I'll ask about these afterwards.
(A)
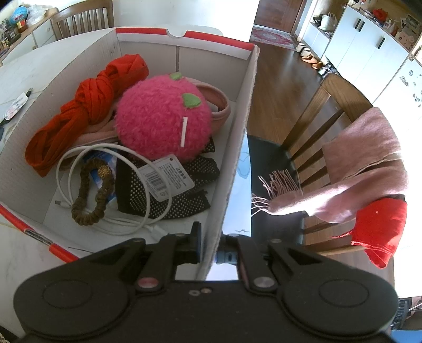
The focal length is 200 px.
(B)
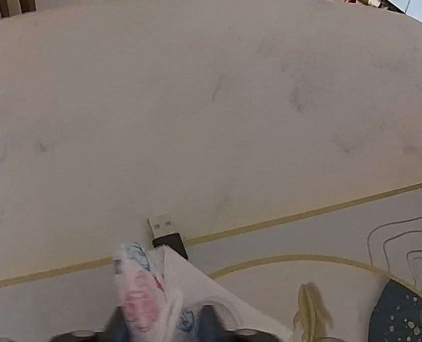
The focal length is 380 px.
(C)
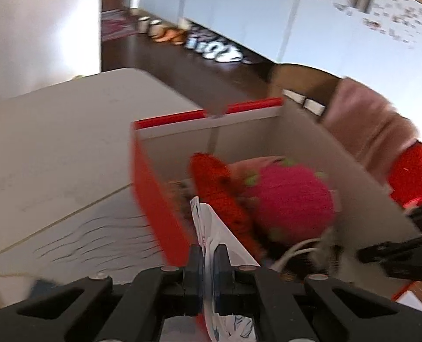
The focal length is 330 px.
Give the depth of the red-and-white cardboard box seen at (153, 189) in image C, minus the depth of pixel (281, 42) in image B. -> -0.05 m
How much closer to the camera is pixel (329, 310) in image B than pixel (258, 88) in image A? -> 1.27 m
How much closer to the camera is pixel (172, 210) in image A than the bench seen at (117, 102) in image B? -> 0.06 m
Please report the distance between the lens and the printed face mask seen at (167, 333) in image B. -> 0.13 m
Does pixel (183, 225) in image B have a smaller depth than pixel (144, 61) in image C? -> yes
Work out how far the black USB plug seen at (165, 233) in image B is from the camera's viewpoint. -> 0.20 m
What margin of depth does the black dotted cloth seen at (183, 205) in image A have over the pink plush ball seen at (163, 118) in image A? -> 0.06 m
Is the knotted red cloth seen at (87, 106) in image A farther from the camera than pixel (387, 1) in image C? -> no
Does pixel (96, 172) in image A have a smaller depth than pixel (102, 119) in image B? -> yes
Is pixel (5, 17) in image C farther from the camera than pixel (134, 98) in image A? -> yes
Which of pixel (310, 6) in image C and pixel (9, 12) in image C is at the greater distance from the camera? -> pixel (310, 6) in image C
